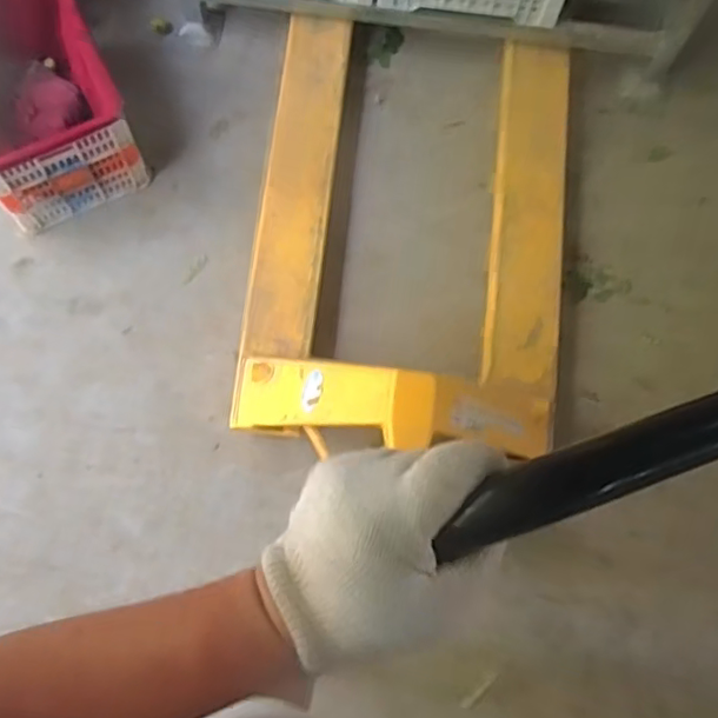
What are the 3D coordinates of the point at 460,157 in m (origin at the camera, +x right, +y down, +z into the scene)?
(0.245, -0.494, 1.733)

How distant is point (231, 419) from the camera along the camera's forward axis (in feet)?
4.656

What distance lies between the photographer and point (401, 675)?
136.9 centimetres

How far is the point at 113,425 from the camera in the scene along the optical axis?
1475 millimetres

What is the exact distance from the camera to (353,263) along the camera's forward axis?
1584mm

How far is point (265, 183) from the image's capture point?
63.07 inches

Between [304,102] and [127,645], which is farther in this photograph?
[304,102]

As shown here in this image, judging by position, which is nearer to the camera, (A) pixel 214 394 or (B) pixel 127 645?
(B) pixel 127 645

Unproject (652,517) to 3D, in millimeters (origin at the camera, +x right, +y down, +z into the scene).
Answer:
(624, 344, 1473)

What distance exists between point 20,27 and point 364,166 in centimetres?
82.3

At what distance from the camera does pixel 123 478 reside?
1.420 meters

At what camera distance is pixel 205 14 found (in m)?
1.780

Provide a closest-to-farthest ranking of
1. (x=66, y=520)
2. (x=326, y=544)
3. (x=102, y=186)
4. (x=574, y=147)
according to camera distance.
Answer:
1. (x=326, y=544)
2. (x=66, y=520)
3. (x=102, y=186)
4. (x=574, y=147)

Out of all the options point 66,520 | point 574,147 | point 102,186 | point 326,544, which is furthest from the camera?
point 574,147

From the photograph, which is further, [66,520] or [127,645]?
[66,520]

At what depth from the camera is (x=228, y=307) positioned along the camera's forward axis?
1.569 meters

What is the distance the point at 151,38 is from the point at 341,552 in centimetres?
180.4

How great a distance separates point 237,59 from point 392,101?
431 millimetres

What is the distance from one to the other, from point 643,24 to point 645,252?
602 millimetres

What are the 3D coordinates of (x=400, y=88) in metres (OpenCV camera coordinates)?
(0.100, -0.684, 1.791)

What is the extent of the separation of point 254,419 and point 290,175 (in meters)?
0.591

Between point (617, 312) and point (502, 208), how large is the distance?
14.89 inches

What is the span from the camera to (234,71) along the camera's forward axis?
182.6 centimetres
